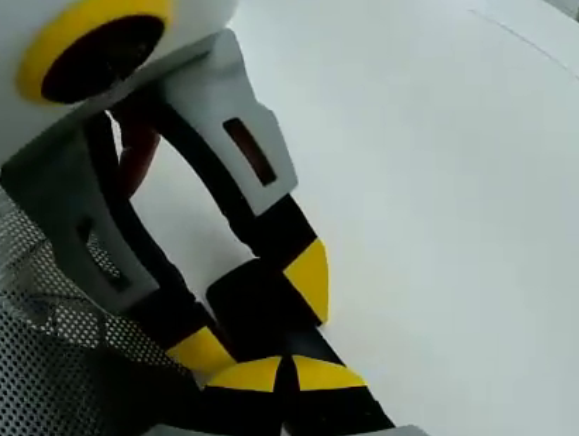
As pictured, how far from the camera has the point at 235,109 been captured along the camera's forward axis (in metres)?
0.088

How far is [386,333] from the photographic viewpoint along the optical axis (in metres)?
0.139

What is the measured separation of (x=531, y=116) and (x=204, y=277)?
318mm

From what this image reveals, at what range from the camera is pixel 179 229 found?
0.187 meters

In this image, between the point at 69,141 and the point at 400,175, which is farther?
the point at 400,175

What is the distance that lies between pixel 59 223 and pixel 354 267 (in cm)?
14.0

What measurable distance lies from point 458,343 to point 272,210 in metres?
0.119

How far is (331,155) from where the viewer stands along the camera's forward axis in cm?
20.3

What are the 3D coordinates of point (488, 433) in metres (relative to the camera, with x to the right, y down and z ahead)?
(0.105, 0.112, 0.098)

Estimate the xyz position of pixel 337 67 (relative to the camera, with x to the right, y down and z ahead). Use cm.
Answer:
(4.7, -14.8, 26.3)

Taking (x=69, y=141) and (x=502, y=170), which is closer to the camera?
(x=69, y=141)

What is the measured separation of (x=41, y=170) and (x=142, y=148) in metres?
0.047

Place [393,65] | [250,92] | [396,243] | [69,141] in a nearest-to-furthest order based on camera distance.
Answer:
[69,141] → [250,92] → [396,243] → [393,65]

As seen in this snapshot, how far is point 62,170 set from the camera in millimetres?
65

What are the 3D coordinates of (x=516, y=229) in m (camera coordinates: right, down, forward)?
(0.150, 0.007, 0.155)

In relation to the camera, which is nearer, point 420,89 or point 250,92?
point 250,92

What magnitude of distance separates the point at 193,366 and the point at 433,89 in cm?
27.8

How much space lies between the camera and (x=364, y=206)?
0.179m

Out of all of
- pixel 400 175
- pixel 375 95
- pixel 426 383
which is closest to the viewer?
pixel 426 383

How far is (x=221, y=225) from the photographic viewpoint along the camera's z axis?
0.185 metres

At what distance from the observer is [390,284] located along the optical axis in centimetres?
15.2

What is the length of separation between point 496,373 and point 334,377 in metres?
0.105

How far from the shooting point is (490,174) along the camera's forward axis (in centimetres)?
17.9
